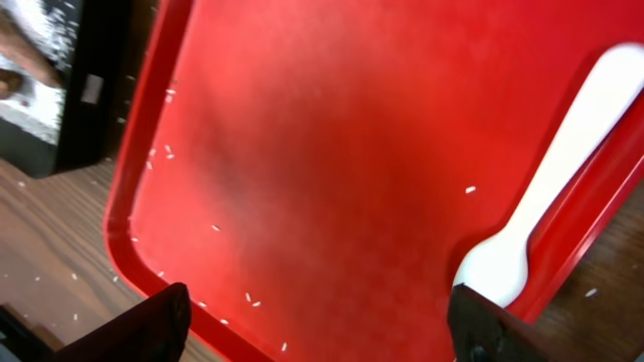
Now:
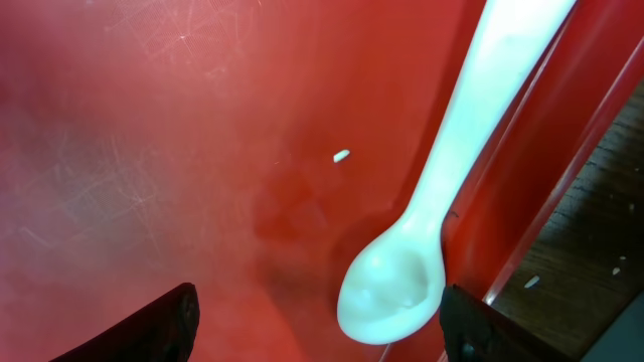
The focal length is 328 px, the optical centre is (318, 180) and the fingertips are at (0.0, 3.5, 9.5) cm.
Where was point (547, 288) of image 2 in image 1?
[603, 299]
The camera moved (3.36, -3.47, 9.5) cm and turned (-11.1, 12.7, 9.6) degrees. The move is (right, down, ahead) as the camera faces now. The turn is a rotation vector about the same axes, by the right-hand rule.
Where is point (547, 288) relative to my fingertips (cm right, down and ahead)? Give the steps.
In image 1: (603, 299)
Lens distortion: small
With the camera's turn undone = (603, 299) rotated by (11.1, -12.7, -9.6) degrees = (496, 185)
Parallax in y = 185 − 288 = -103 px
Pixels from centre = 185 − 180 = 5 px
Depth = (focal length × move down − pixels from centre × move ahead) / parallax = (328 × (-3.47) − 5 × 9.5) / (-103) = (-1138.16 − 47.5) / (-103) = -1185.66 / (-103) = 11.5 cm
Right of the camera = (x − centre x) × depth / focal length = (547 − 318) × 11.5 / 328 = 8.0 cm
Down from the camera = (y − centre y) × depth / focal length = (288 − 180) × 11.5 / 328 = 3.8 cm
Offset = (right, down, depth) − fingertips = (8.0, 3.8, 11.5) − (0.0, 3.5, 9.5) = (8.0, 0.3, 2.0) cm
Would closing now pinch that exact spot? no
